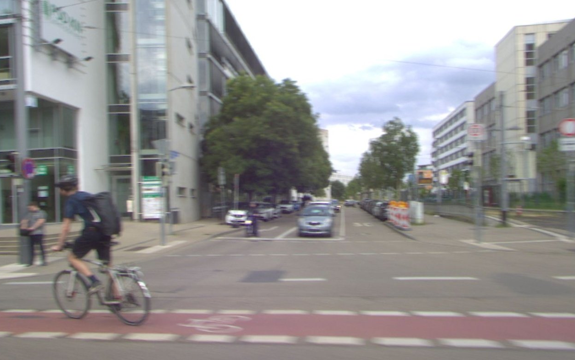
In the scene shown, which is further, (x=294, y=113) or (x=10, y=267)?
(x=294, y=113)

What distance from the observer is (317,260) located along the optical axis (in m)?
12.3

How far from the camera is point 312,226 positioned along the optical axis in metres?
21.1

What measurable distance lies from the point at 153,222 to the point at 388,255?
16042 mm

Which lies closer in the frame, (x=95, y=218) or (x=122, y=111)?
(x=95, y=218)

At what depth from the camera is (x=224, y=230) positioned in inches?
924

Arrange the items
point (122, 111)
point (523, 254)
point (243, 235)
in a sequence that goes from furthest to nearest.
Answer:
point (122, 111)
point (243, 235)
point (523, 254)

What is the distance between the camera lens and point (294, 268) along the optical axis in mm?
10881

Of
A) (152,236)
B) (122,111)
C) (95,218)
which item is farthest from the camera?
(122,111)

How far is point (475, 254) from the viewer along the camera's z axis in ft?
41.7

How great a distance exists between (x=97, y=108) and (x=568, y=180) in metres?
49.2

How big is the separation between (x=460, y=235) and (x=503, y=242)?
3.60 m

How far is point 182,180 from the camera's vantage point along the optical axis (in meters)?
27.8

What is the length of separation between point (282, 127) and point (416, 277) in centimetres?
2176

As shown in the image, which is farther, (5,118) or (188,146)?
(188,146)

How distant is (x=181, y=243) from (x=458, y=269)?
1124cm

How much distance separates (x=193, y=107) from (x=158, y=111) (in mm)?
2908

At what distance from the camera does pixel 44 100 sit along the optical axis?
25012 millimetres

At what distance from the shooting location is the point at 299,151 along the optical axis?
3534 cm

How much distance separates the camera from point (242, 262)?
479 inches

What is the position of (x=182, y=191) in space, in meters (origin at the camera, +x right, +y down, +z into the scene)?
(-6.78, 0.75, 28.85)

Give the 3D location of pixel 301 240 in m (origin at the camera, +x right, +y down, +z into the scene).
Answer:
(0.59, 2.50, 19.30)

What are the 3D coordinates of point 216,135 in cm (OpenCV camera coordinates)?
(-492, -291, 3117)
